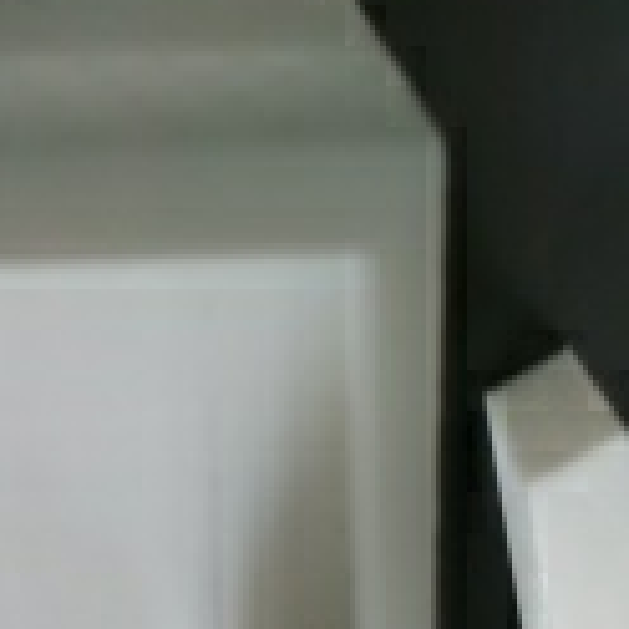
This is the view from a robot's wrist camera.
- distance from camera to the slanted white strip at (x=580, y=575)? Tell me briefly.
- The camera is 0.165 meters from the slanted white strip at (x=580, y=575).
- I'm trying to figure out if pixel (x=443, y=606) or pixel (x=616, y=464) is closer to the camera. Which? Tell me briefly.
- It's pixel (x=616, y=464).
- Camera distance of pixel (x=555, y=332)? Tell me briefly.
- That's 0.186 meters.
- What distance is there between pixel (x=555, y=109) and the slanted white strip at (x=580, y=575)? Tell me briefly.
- That's roughly 0.057 meters.
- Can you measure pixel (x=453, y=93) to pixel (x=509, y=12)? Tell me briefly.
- They're about 0.015 meters apart.
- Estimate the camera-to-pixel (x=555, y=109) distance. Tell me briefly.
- Roughly 0.177 meters from the viewpoint.
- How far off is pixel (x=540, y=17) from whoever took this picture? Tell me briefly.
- About 0.174 meters from the camera.
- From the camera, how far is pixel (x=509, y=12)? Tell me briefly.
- I'd say 0.173 meters.
